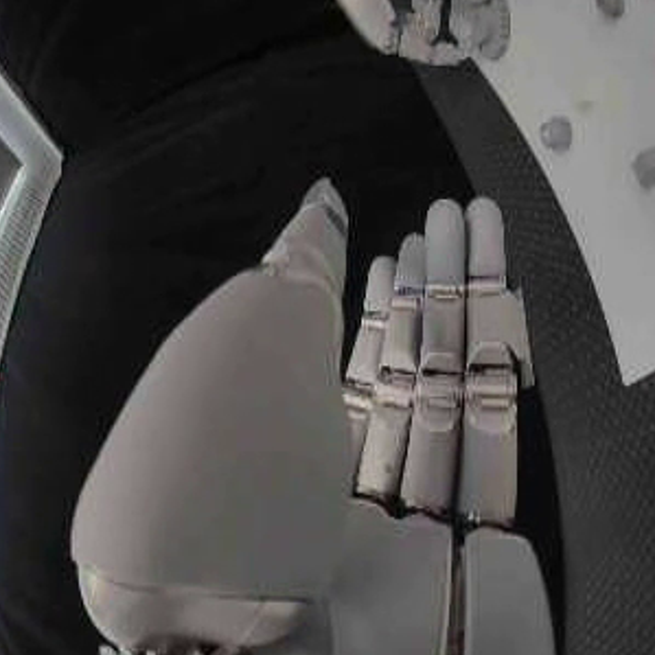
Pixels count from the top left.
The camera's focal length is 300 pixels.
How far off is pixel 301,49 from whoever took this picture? about 1.184 m
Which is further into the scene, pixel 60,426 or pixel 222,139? pixel 222,139
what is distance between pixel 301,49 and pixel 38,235 about 1.444 m
